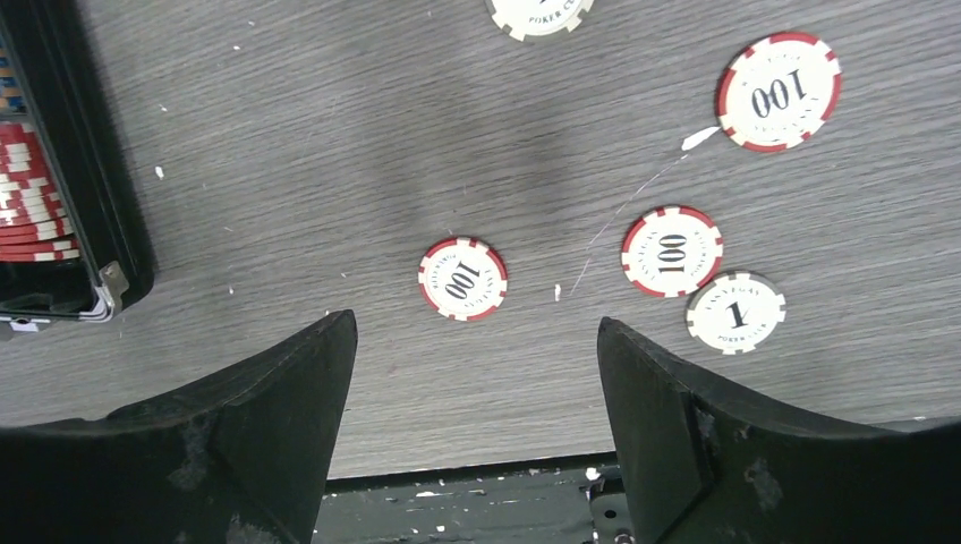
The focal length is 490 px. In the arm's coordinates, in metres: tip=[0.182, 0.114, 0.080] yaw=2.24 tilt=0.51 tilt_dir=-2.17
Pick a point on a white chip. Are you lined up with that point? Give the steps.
White chip: pixel (736, 308)
Where the gripper would land: (502, 251)
Error right in the image ≈ 0.100 m
Error up in the image ≈ -0.020 m
Image right, in the arm's axes = (cos(yaw), sin(yaw)) = (cos(2.24), sin(2.24)) = (-0.620, 0.784)
Image up, in the arm's axes = (-sin(yaw), cos(yaw)) = (-0.784, -0.620)
Move = error right · image right + error up · image up = 0.100 · (-0.620, 0.784) + (-0.020) · (-0.784, -0.620) = (-0.046, 0.091) m
New position = tip + move = (0.182, 0.114) + (-0.046, 0.091) = (0.136, 0.205) m
Distance to move = √((-0.046)² + 0.091²) = 0.102 m
Lined up (within 0.02 m)? 0.102 ≥ 0.02, so no
